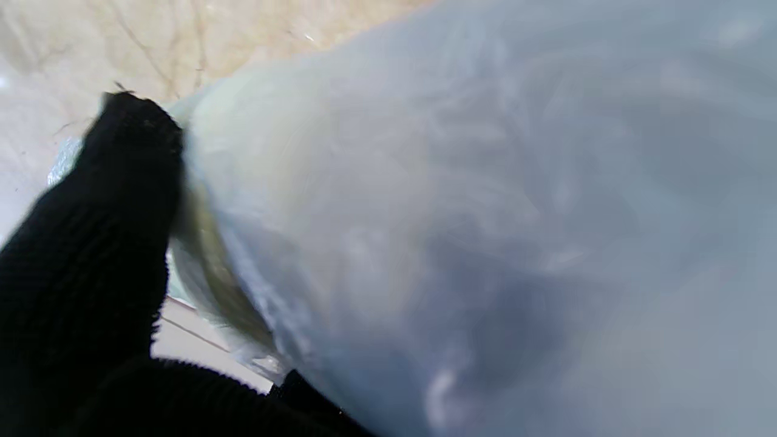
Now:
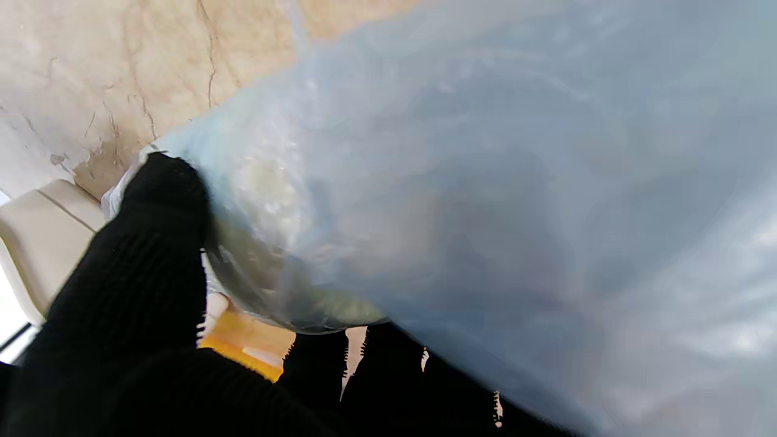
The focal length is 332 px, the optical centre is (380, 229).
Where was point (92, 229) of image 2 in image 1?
[182, 327]
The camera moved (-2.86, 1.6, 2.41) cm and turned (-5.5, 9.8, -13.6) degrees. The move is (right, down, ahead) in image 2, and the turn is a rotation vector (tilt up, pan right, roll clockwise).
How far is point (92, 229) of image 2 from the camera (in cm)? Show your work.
Same point in image 1: (182, 327)
Lens distortion: small
Corrected for the turn = (182, 327) rotated by (5.5, -9.8, 13.6) degrees = (84, 243)
Shift in y = 243 - 229 = 14 px
Pixels from centre = 243 - 229 = 14 px
Depth = (focal length * move down - pixels from centre * move ahead) / shift = (332 * 1.6 - 14 * 2.41) / 14 = (531.2 - 33.74) / 14 = 497.46 / 14 = 35.5 cm
